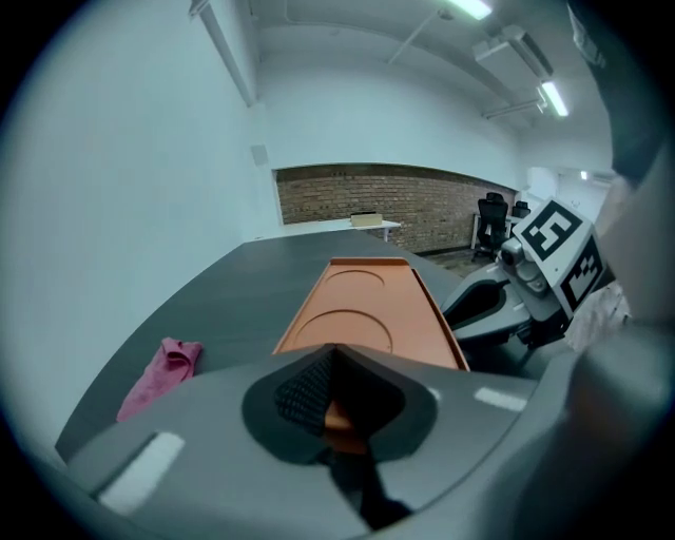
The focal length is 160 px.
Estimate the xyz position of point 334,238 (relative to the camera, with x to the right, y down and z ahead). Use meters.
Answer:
(0.010, -0.156, 0.806)

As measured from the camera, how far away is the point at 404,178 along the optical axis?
1830 mm

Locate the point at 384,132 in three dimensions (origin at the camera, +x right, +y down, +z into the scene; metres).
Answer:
(0.592, -1.575, 1.451)

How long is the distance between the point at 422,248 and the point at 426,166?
1194 millimetres

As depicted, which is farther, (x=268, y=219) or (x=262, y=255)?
(x=268, y=219)

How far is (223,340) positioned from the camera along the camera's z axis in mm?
220

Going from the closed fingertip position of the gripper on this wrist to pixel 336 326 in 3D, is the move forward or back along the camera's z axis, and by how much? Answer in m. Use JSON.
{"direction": "forward", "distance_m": 0.036}

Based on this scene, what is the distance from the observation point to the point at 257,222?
4.336ft

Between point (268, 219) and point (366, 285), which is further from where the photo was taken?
point (268, 219)

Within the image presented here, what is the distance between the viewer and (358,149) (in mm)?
1494

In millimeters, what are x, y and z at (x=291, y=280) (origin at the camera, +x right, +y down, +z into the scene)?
(-108, 28, 410)

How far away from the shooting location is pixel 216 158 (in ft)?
2.062

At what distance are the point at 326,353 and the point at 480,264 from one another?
9.418 feet

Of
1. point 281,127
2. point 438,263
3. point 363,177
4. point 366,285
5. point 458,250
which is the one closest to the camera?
point 366,285

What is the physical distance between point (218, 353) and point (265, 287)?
0.672 ft

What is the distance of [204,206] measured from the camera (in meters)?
0.557

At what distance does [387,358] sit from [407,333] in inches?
2.77

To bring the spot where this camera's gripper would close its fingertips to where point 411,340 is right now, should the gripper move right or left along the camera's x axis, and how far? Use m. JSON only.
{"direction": "right", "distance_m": 0.065}

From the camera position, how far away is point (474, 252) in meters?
2.278

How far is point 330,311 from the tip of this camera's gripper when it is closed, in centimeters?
5.2

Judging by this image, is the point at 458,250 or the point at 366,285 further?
the point at 458,250

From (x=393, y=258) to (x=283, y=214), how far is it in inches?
68.68

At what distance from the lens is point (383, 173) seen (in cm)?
176.4

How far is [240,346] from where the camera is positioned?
21.0cm

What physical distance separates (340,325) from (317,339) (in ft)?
0.082

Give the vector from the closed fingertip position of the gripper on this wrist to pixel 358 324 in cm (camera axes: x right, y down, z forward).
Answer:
(1.6, 0.0, 3.7)

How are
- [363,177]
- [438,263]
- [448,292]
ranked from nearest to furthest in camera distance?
1. [448,292]
2. [363,177]
3. [438,263]
